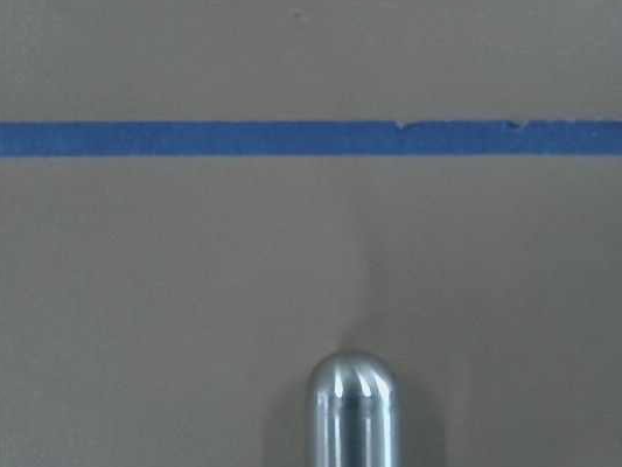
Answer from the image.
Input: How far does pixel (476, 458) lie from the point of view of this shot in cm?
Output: ~15.6cm
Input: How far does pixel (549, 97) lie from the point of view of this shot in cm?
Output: ~15.5cm
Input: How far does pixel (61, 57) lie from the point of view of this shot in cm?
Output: ~15.8cm
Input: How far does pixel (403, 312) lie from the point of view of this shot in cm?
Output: ~15.6cm
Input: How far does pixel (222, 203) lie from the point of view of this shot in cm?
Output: ~15.7cm
